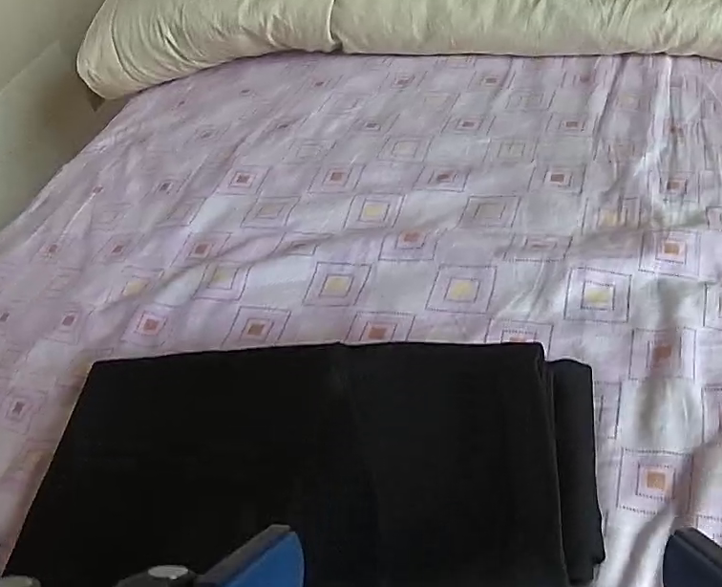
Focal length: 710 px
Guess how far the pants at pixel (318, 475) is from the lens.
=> 0.366 metres
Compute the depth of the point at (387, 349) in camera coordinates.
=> 0.410 metres
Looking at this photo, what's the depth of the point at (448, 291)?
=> 0.453 metres
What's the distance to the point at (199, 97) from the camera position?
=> 0.762 metres
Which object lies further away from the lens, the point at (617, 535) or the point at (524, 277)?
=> The point at (524, 277)
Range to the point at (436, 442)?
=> 0.362 metres
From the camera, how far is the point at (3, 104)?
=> 1.391 metres
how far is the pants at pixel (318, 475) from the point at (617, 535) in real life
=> 0.157 metres
